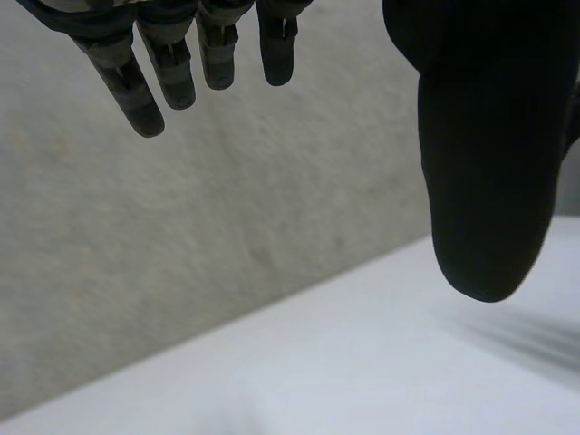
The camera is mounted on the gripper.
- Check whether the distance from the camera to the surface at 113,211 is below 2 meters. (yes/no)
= yes
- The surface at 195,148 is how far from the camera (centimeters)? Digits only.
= 67.5
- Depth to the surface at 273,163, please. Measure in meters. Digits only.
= 0.735
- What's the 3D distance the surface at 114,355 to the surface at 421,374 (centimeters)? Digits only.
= 53.0
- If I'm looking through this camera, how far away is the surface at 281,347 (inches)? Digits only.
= 22.3
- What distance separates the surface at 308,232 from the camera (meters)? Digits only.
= 0.774
